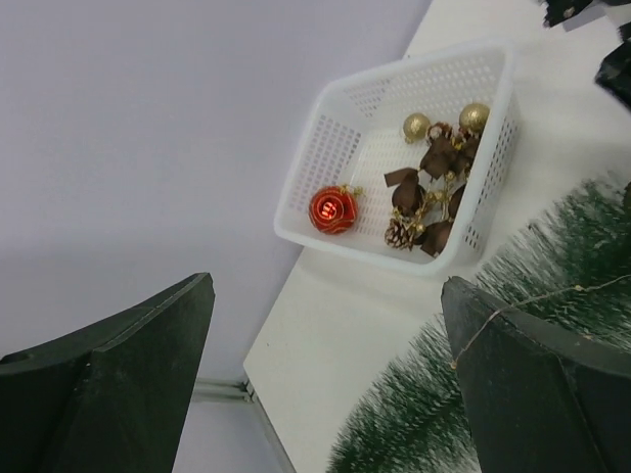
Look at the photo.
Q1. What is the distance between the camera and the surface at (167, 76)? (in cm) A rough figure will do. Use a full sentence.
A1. Relative to the camera, the surface at (167, 76) sits at a depth of 55 centimetres.

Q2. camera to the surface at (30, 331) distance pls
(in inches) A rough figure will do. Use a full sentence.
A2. In this image, the depth of the surface at (30, 331) is roughly 23 inches.

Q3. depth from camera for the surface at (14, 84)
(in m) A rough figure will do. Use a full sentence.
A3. Along the camera's viewing axis, the surface at (14, 84) is 0.48 metres out.

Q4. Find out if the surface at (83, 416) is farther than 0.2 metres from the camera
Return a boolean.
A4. false

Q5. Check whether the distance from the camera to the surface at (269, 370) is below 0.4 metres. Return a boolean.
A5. false

